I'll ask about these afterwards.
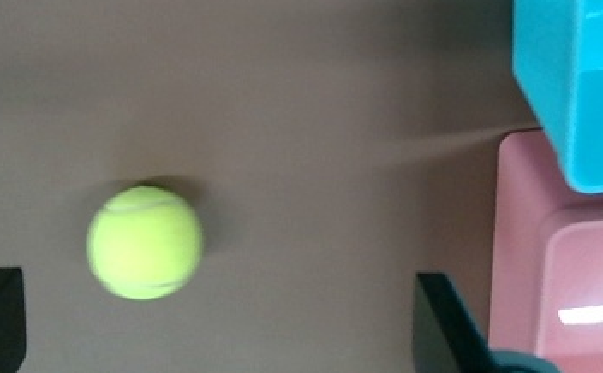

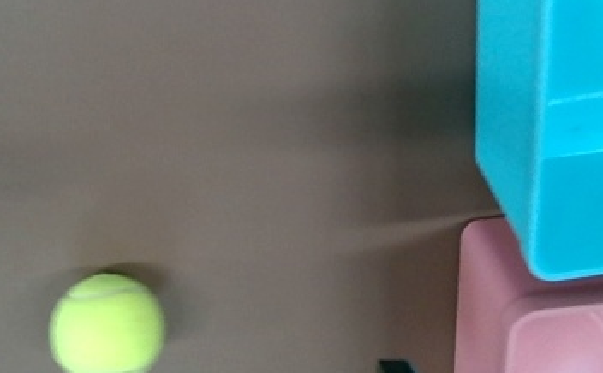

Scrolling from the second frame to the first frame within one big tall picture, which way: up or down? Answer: down
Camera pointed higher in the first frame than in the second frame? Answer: no
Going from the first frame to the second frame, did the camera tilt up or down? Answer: up
